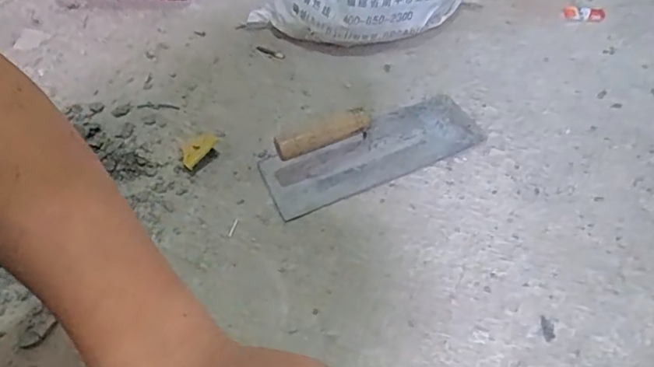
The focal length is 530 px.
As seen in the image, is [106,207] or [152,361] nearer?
[152,361]

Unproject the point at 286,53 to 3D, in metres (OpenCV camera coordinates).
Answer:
(-0.062, -0.203, 0.829)

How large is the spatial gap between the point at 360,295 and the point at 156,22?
609mm

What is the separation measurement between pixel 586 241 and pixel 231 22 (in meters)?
0.614

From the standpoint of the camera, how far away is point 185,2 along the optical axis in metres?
0.925

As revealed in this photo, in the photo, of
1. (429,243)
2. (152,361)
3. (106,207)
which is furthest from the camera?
(429,243)

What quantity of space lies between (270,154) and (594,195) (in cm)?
39.9

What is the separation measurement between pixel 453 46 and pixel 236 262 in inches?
18.54

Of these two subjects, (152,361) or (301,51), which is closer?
(152,361)

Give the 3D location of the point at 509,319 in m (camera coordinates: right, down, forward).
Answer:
(0.184, 0.138, 0.537)

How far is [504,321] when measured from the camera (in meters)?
0.536

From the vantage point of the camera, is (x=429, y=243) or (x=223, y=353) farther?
(x=429, y=243)

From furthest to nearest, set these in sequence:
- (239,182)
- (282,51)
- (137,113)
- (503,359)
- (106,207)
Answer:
(282,51) → (137,113) → (239,182) → (503,359) → (106,207)

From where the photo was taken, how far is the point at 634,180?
2.104 feet

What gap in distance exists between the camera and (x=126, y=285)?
0.247 metres

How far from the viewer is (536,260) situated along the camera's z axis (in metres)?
0.576

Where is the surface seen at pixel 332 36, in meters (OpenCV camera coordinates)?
(0.008, -0.221, 0.804)

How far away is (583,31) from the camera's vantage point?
0.832 metres

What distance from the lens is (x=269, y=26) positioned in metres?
0.845

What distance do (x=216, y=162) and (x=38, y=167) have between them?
16.89 inches

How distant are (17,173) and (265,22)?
0.642m

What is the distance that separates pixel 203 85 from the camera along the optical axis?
78.1 centimetres

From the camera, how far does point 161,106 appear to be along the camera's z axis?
0.754 m
